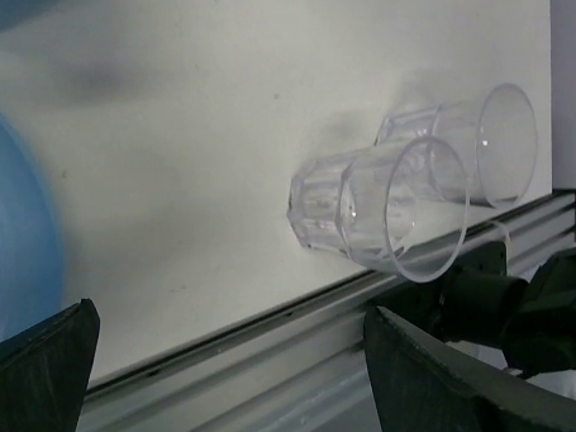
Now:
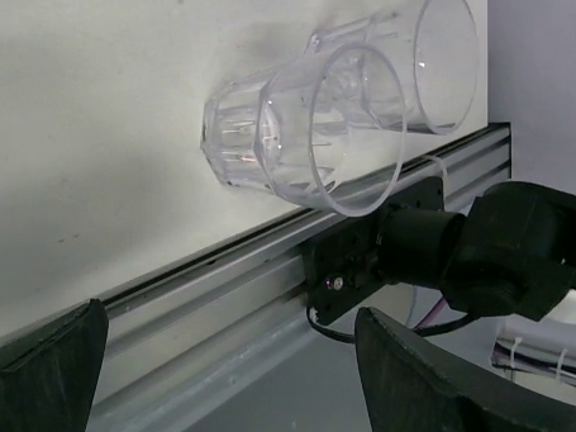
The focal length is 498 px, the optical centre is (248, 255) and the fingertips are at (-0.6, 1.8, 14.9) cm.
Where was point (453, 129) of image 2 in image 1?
[514, 201]
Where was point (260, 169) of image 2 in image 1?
[338, 237]
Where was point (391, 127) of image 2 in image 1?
[455, 200]
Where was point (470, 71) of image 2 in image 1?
[529, 152]
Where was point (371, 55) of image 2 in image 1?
[438, 143]
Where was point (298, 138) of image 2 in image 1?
[370, 208]
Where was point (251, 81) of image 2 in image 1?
[333, 162]
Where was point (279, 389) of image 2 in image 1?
out of view
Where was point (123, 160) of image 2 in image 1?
[224, 226]
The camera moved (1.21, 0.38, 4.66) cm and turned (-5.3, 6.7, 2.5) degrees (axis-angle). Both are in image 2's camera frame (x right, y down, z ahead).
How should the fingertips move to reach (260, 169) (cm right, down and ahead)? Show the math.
Match in image 1: (338, 237)
Lens distortion: small
Without the rotation = (338, 237) rotated by (5.3, -6.7, -2.5) degrees = (277, 188)
Shift in y = 188 - 169 = 19 px
Pixels from centre = 188 - 255 = -67 px
Depth = (focal length · move down - pixels from centre · move ahead) / shift = (498 · 0.38 - (-67) · 4.66) / 19 = (189.24 - (-312.22)) / 19 = 501.46 / 19 = 26.4 cm
Right of the camera = (x - centre x) · depth / focal length = (260 - 248) · 26.4 / 498 = 0.6 cm
Down from the camera = (y - centre y) · depth / focal length = (169 - 255) · 26.4 / 498 = -4.6 cm
From the fingertips = (right, down, depth) - fingertips = (0.6, -4.6, 26.4) - (-0.6, 1.8, 14.9) = (1.2, -6.4, 11.5) cm
Between the fingers? no
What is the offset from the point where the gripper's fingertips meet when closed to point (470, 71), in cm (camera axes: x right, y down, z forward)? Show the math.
Match in image 1: (529, 152)
Lens distortion: small
Without the rotation = (529, 152) rotated by (5.3, -6.7, -2.5) degrees = (457, 99)
Shift in y = 99 - 71 = 28 px
Pixels from centre = 99 - 255 = -156 px
Depth = (focal length · move down - pixels from centre · move ahead) / shift = (498 · 0.38 - (-156) · 4.66) / 28 = (189.24 - (-726.96)) / 28 = 916.2 / 28 = 32.7 cm
Right of the camera ≈ 14.7 cm
Down from the camera ≈ -12.2 cm
From the fingertips = (right, down, depth) - fingertips = (14.7, -12.2, 32.7) - (-0.6, 1.8, 14.9) = (15.3, -14.0, 17.8) cm
Between the fingers? no
